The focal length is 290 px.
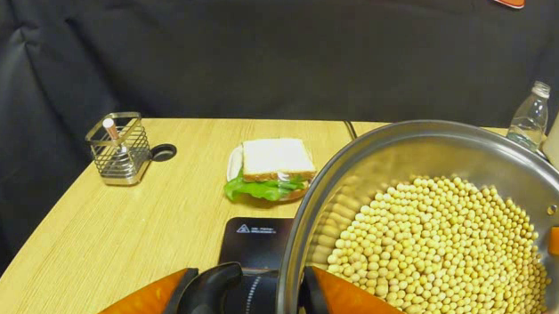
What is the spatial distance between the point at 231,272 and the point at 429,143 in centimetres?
17.6

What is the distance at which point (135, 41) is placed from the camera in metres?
0.50

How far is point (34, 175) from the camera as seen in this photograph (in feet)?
1.74

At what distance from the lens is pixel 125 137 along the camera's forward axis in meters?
0.40

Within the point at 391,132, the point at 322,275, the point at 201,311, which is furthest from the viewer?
the point at 391,132

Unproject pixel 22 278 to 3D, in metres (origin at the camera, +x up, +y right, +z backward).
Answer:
(-0.199, -0.334, -0.231)

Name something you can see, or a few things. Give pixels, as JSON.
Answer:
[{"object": "cooktop", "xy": [254, 239]}]

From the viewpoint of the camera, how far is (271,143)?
1.561ft

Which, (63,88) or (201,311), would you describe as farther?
(63,88)

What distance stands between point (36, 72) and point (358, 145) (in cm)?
74.2

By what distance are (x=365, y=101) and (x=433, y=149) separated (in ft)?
1.37

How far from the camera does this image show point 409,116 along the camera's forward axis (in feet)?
2.03

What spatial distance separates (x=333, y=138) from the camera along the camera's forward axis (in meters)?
0.58

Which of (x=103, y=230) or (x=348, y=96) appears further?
(x=348, y=96)

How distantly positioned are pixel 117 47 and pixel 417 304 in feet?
2.27

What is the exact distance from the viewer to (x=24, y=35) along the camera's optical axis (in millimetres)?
412

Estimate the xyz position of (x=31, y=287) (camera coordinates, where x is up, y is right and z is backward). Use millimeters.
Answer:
(-204, -310, -226)

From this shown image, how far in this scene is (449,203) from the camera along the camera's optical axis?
0.667ft
